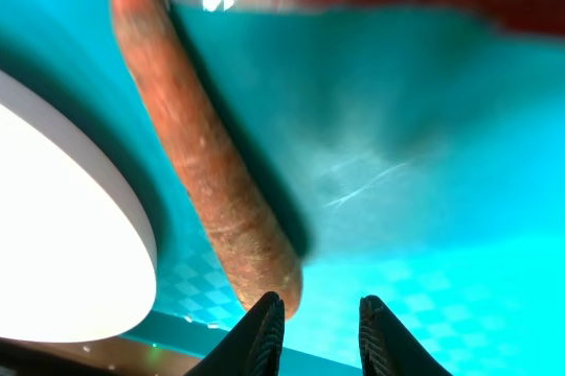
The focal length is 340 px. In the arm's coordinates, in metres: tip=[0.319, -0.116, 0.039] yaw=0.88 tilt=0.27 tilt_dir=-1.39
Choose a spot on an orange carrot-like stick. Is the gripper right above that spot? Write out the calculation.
Orange carrot-like stick: pixel (256, 256)
Going straight down, the gripper lands at: (340, 209)
Error right in the picture: about -0.026 m
Error up in the picture: about -0.006 m
Picture right, in the arm's axes = (cos(yaw), sin(yaw)) = (cos(0.88), sin(0.88)) = (0.637, 0.771)
Picture up, in the arm's axes = (-sin(yaw), cos(yaw)) = (-0.771, 0.637)
Move = error right * picture right + error up * picture up = -0.026 * (0.637, 0.771) + (-0.006) * (-0.771, 0.637) = (-0.012, -0.024) m
Target = tip + move = (0.319, -0.116) + (-0.012, -0.024) = (0.307, -0.140) m
Distance to move = sqrt((-0.012)^2 + (-0.024)^2) = 0.027 m
Lined up (within 0.02 m)? 0.027 >= 0.02, so no
